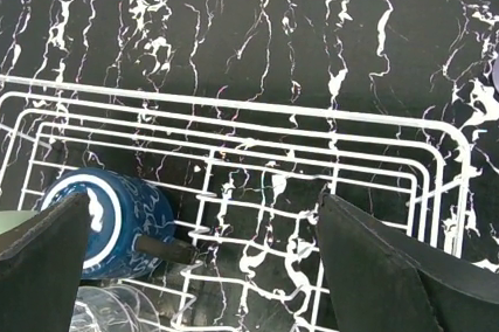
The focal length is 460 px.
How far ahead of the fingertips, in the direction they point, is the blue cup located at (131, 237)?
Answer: ~3.3 inches
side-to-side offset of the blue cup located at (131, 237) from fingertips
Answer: left 2.0 inches
